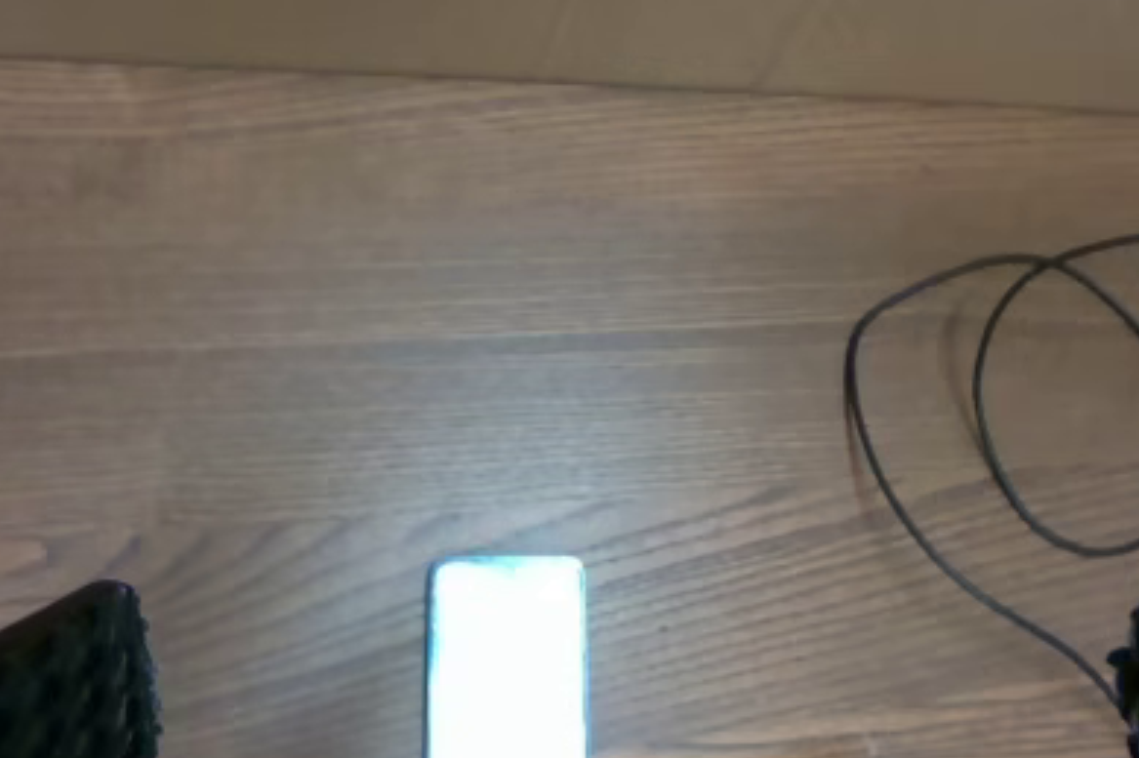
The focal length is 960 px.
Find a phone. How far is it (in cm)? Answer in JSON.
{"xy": [508, 639], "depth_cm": 45.6}
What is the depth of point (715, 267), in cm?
57.2
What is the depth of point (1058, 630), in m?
0.546
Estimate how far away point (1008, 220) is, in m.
0.646
